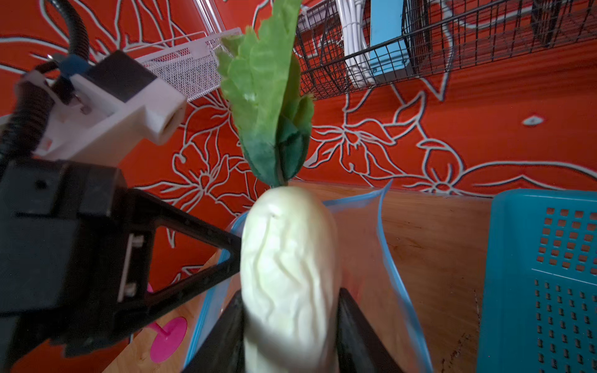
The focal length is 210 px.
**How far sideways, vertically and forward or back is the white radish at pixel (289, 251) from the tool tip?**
The fingertips will meet the white radish after a gripper-frame move of 0.0 cm right, 2.8 cm up and 0.2 cm back.

